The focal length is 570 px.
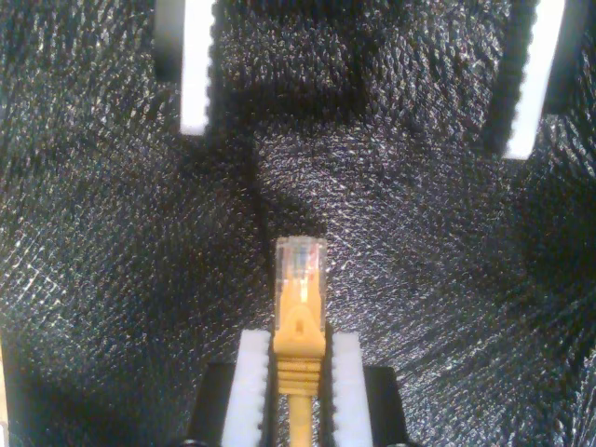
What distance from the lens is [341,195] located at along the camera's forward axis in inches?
18.11

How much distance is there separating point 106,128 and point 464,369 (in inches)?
13.53

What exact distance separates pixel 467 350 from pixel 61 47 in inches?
15.78

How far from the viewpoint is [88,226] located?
0.454m

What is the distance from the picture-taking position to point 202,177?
455 millimetres

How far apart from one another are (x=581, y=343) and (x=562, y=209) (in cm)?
10.9

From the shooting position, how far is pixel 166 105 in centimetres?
45.3

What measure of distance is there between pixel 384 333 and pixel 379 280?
0.140 ft

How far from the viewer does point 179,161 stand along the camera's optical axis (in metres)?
0.454

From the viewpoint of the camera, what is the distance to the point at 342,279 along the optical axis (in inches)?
18.04

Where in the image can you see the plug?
(301, 266)

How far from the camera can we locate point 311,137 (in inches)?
18.04

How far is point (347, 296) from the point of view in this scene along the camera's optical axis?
1.504ft

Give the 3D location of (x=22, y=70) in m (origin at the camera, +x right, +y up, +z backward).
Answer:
(-0.222, 0.119, -0.450)

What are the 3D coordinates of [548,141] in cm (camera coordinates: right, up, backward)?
(19.8, 6.5, -46.4)
